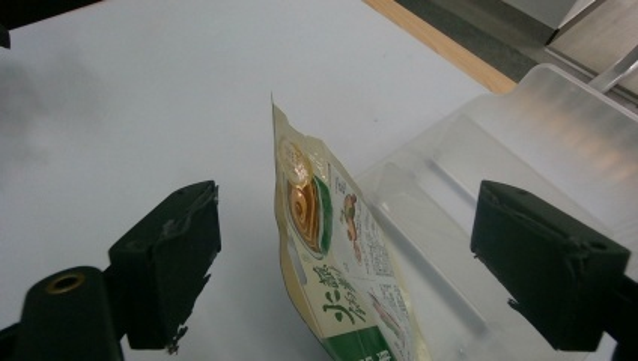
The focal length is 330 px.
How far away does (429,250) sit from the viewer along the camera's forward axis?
25.9 cm

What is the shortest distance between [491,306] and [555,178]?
0.136m

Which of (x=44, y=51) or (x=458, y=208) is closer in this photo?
(x=458, y=208)

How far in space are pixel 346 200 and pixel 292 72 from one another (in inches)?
8.97

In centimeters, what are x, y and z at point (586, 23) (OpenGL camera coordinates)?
(129.1, 75.7, -156.8)

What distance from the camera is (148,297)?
65mm

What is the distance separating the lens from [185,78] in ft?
1.148

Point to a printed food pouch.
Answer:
(331, 254)

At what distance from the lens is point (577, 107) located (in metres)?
0.244

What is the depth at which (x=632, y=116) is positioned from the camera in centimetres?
21.7

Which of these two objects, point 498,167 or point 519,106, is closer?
point 498,167

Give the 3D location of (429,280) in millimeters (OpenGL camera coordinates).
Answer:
(86, -78, -252)

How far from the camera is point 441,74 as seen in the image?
368 mm

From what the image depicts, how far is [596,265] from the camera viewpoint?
6.2cm

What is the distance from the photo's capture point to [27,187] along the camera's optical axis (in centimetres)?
27.9

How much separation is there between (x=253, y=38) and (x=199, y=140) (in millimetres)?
157

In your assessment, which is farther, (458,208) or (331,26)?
(331,26)

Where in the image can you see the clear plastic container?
[461,160]

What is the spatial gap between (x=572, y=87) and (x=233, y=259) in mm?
282
